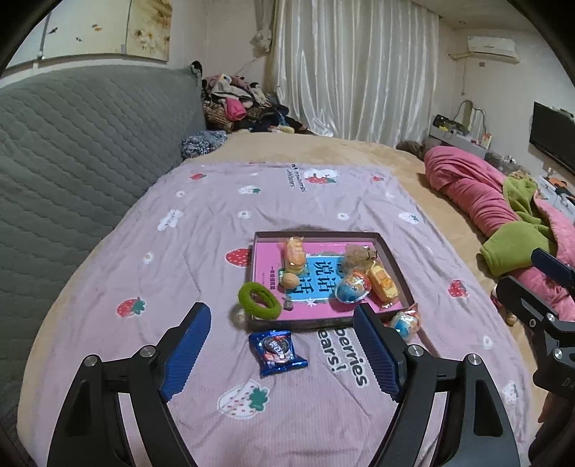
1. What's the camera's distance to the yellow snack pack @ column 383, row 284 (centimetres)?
38
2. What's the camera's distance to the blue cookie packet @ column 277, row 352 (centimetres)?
30
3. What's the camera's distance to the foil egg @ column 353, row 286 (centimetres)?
36
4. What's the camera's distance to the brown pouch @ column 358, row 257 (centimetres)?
43
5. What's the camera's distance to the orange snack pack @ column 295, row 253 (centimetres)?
45
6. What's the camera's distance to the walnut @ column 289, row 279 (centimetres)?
40
